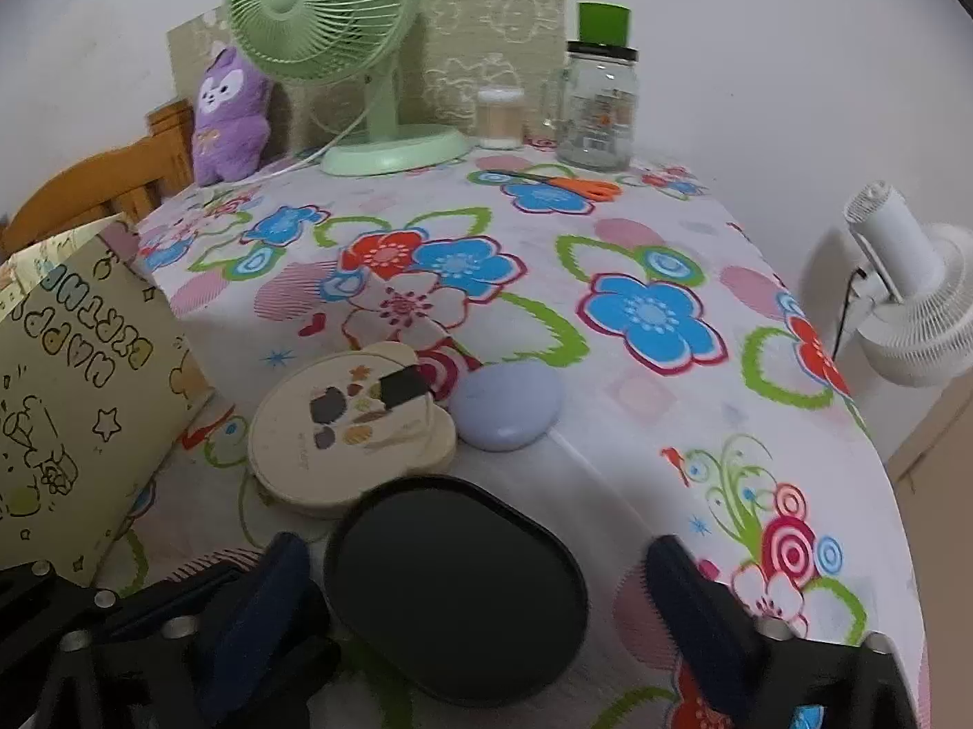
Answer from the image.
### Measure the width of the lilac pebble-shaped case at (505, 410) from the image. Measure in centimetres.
Side to side, the width of the lilac pebble-shaped case at (505, 410) is about 4.4 centimetres.

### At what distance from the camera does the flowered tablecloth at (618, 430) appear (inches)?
Relative to the camera, the flowered tablecloth at (618, 430) sits at a depth of 6.2 inches.

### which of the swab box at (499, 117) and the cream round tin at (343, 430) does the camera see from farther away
Of the swab box at (499, 117) and the cream round tin at (343, 430), the one sitting further away is the swab box.

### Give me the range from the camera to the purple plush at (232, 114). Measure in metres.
Along the camera's viewing axis, the purple plush at (232, 114) is 0.371 metres out.

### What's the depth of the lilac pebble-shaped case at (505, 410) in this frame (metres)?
From the lens, the lilac pebble-shaped case at (505, 410) is about 0.153 metres away.

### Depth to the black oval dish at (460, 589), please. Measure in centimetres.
The black oval dish at (460, 589) is at a depth of 10.5 centimetres.

